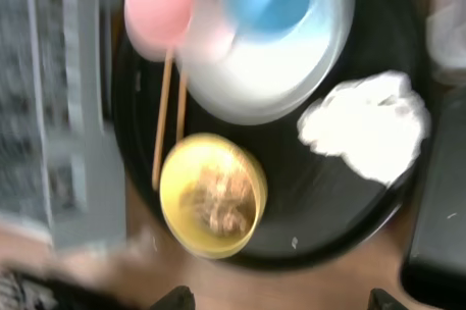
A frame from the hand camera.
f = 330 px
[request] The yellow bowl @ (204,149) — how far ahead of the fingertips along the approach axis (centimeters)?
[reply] ~25.4 cm
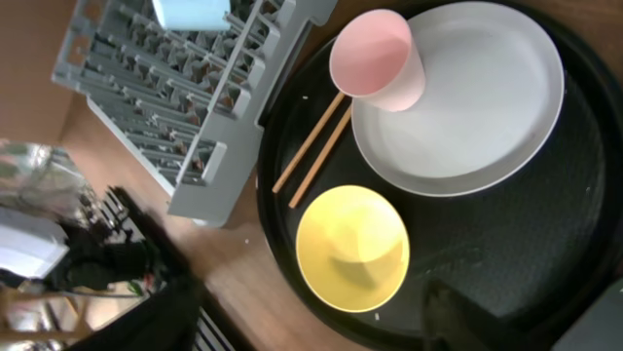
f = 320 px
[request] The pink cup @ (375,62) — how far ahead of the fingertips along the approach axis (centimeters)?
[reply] ~27.2 cm
